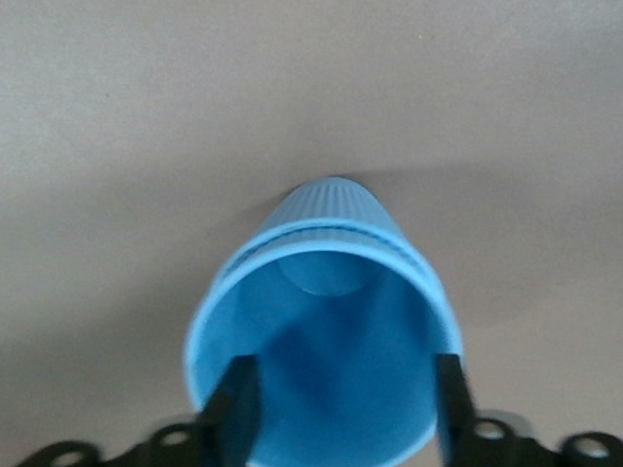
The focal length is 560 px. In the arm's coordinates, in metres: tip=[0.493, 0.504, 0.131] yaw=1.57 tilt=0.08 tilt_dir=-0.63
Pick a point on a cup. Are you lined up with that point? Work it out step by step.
Cup: at (342, 313)
Where the gripper would land: (369, 257)
Gap right in the picture ≈ -0.011 m
Gap up in the picture ≈ -0.020 m
Picture right, in the arm's axes = (cos(yaw), sin(yaw)) = (cos(1.57), sin(1.57)) = (0.001, 1.000)
Picture up, in the arm's axes = (-sin(yaw), cos(yaw)) = (-1.000, 0.001)
Move = gap right × picture right + gap up × picture up = -0.011 × (0.001, 1.000) + (-0.020) × (-1.000, 0.001) = (0.020, -0.011) m
Target = tip + move = (0.493, 0.504) + (0.020, -0.011) = (0.513, 0.493) m
Length of the move = √(0.020² + (-0.011)²) = 0.023 m
Lined up (within 0.02 m)? 0.023 ≥ 0.02, so no
